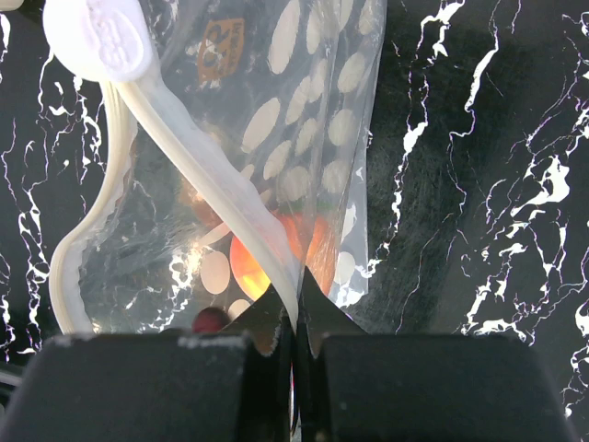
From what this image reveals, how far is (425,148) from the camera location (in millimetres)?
303

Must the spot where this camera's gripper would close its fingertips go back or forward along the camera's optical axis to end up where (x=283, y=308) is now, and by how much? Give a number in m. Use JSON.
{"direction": "back", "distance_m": 0.052}

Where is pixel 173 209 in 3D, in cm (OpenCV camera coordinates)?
(-10.2, -1.3, 29.4)

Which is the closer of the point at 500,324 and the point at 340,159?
the point at 340,159

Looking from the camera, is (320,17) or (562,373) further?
(562,373)

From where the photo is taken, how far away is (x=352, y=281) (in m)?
0.34

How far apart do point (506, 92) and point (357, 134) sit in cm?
12.2

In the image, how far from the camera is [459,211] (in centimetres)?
31.4

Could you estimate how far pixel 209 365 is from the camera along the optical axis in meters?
0.03

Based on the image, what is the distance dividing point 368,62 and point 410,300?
0.709 feet

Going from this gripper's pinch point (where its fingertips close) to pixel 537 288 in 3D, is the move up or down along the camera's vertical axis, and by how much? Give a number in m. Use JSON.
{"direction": "down", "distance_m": 0.039}

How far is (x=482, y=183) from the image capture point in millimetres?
306

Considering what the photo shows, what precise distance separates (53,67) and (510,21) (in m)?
0.38

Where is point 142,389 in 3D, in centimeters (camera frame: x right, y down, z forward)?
(-1.3, 1.4, 3.1)

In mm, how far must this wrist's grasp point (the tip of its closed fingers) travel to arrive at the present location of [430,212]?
208

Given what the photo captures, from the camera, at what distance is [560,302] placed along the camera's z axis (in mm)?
326

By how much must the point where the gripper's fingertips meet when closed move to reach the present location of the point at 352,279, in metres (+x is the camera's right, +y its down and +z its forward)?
(0.053, 0.032, 0.194)

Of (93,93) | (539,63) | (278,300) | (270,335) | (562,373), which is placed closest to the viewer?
(270,335)

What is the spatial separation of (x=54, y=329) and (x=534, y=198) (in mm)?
502

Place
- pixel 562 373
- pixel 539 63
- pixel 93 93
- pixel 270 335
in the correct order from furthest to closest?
pixel 562 373 > pixel 93 93 > pixel 539 63 > pixel 270 335

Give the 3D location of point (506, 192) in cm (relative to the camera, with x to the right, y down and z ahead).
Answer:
(17.8, -2.7, 30.6)

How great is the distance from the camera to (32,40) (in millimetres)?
315

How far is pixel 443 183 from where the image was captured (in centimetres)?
30.9

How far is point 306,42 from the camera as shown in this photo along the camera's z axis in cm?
28.1

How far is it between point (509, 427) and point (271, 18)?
313 mm

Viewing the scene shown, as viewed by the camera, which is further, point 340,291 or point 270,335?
point 340,291
